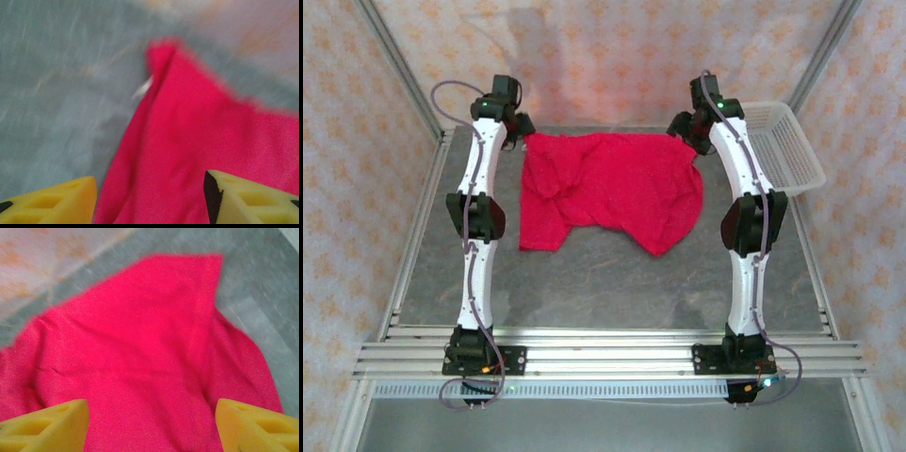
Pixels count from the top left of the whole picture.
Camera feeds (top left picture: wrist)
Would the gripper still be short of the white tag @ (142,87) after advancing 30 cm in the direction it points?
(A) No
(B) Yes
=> (A) No
